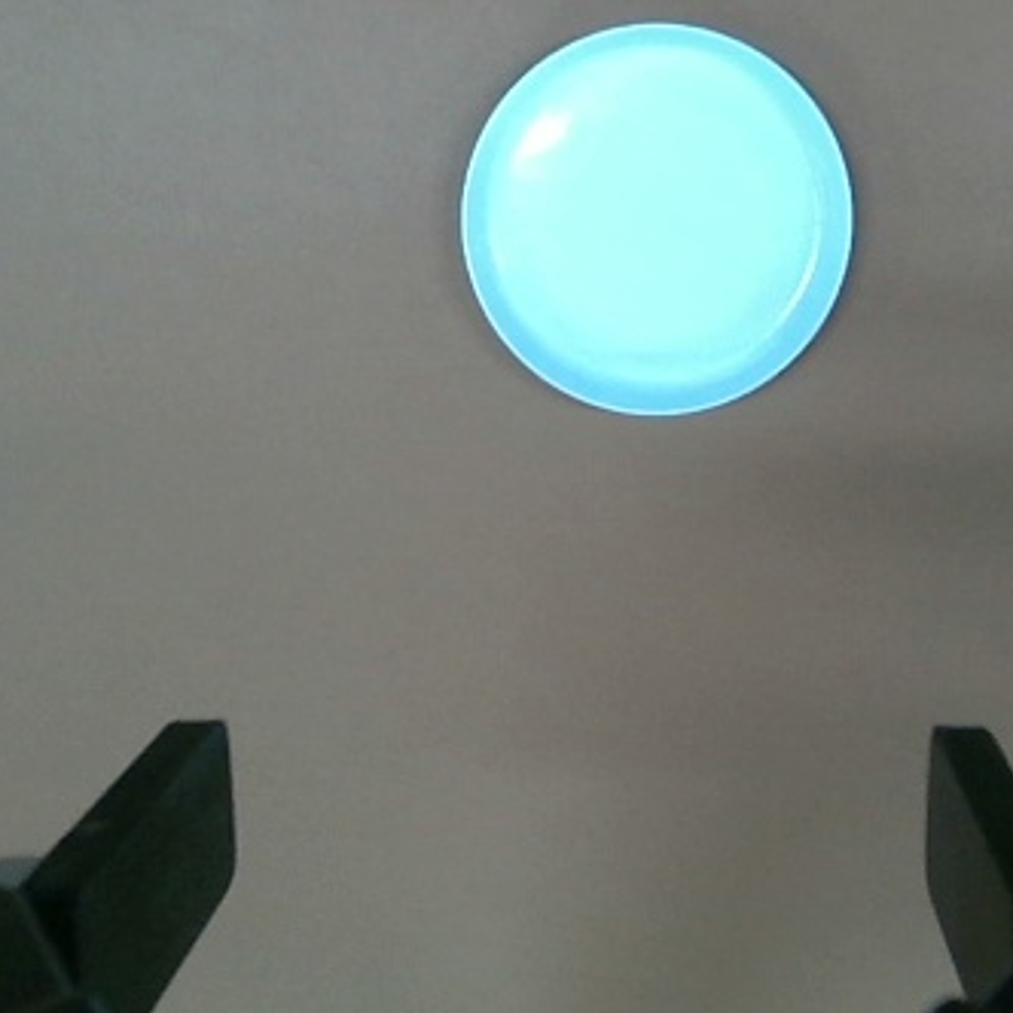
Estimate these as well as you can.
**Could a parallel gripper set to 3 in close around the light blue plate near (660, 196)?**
no

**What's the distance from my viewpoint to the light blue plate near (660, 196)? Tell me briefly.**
I'd estimate 22.7 in.

